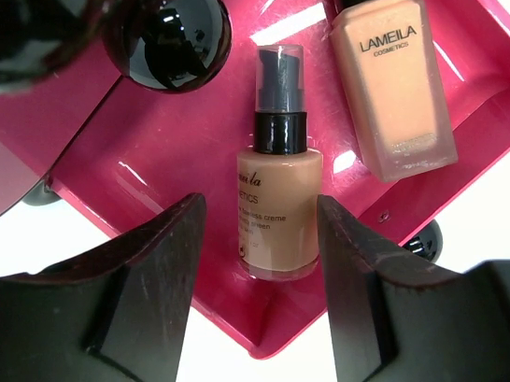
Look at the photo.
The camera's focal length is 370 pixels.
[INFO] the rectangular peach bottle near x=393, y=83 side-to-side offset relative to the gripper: 0.051 m right.
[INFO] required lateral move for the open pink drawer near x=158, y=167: Left.
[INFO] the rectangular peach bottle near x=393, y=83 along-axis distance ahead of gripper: 0.030 m.
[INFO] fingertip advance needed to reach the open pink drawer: 0.030 m.
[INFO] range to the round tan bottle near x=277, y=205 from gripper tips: 0.008 m.
